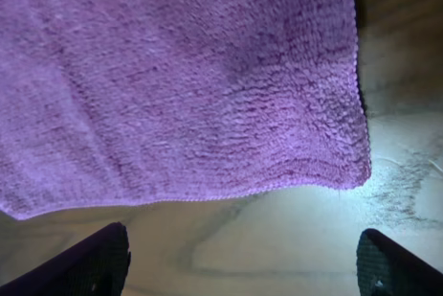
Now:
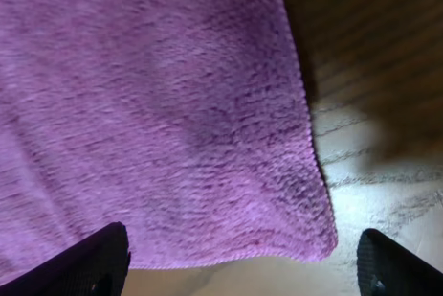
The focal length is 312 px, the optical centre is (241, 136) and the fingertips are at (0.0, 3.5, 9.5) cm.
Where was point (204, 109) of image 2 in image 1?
[251, 35]
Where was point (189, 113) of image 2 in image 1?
[235, 40]
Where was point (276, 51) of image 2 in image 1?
out of view
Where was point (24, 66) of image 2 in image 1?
out of view
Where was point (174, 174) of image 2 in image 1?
[215, 103]
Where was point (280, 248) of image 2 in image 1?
[315, 177]
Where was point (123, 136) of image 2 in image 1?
[166, 66]
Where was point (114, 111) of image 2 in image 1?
[159, 40]
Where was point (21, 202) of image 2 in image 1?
[63, 135]
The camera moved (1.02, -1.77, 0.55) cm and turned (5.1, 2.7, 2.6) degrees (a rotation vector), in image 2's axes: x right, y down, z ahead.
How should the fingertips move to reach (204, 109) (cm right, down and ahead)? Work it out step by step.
In image 1: (251, 35)
Lens distortion: small
Without the rotation = (251, 35) rotated by (-5.1, -2.7, -2.6) degrees = (232, 65)
Disparity in y = 65 - 109 = -44 px
Pixels from centre = 65 - 136 = -71 px
Depth = (focal length * move down - pixels from centre * move ahead) / disparity = (312 * (-1.77) - (-71) * 0.55) / (-44) = (-552.24 - (-39.05)) / (-44) = -513.19 / (-44) = 11.7 cm
Right of the camera = (x - centre x) * depth / focal length = (204 - 241) * 11.7 / 312 = -1.4 cm
Down from the camera = (y - centre y) * depth / focal length = (109 - 136) * 11.7 / 312 = -1.0 cm
Offset = (right, down, depth) - fingertips = (-1.4, -1.0, 11.7) - (0.0, 3.5, 9.5) = (-1.4, -4.5, 2.2) cm
If I closed now, would that point be between the fingertips? no
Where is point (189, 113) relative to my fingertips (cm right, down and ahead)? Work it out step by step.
In image 1: (235, 40)
Lens distortion: small
Without the rotation = (235, 40) rotated by (-5.1, -2.7, -2.6) degrees = (217, 70)
Disparity in y = 70 - 113 = -43 px
Pixels from centre = 70 - 136 = -66 px
Depth = (focal length * move down - pixels from centre * move ahead) / disparity = (312 * (-1.77) - (-66) * 0.55) / (-43) = (-552.24 - (-36.3)) / (-43) = -515.94 / (-43) = 12.0 cm
Right of the camera = (x - centre x) * depth / focal length = (189 - 241) * 12.0 / 312 = -2.0 cm
Down from the camera = (y - centre y) * depth / focal length = (113 - 136) * 12.0 / 312 = -0.9 cm
Offset = (right, down, depth) - fingertips = (-2.0, -0.9, 12.0) - (0.0, 3.5, 9.5) = (-2.0, -4.4, 2.5) cm
If I closed now, would that point be between the fingertips? no
